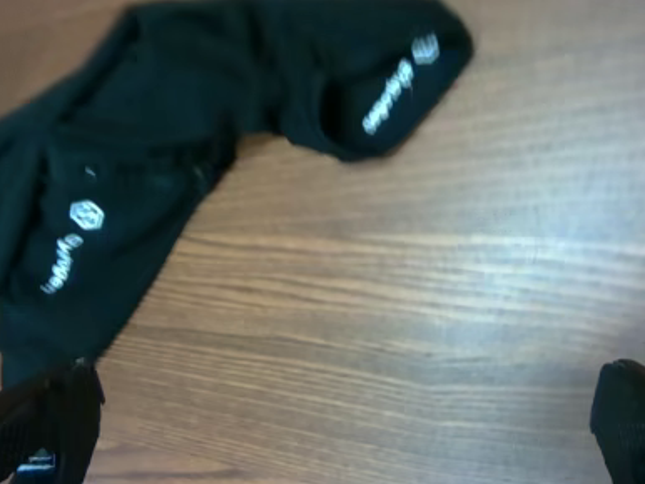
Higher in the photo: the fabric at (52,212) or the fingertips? The fabric at (52,212).
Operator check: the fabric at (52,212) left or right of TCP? Left.
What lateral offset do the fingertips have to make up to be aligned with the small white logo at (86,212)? 198 millimetres to the left.
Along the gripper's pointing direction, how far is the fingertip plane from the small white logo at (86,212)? 290 millimetres.
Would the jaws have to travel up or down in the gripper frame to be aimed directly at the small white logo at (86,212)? Down.
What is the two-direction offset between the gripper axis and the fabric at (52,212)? 228 millimetres to the left, then 119 millimetres down.
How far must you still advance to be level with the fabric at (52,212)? 296 millimetres.
